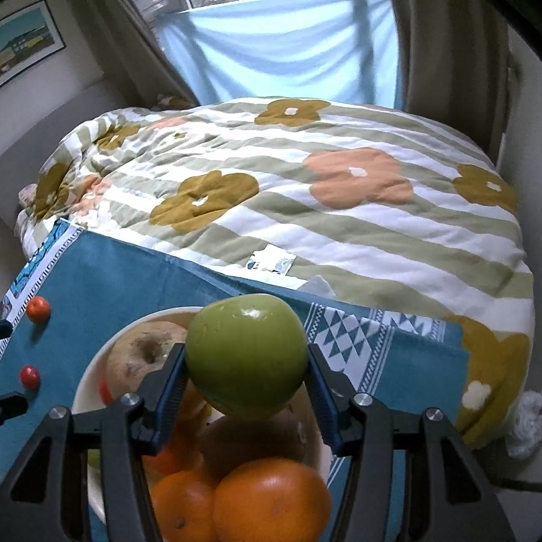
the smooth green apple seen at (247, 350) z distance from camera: 87 mm.
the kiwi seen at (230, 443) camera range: 125 mm.
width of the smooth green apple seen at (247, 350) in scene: 49 mm.
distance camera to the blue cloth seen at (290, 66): 927 mm.
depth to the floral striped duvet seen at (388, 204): 478 mm.
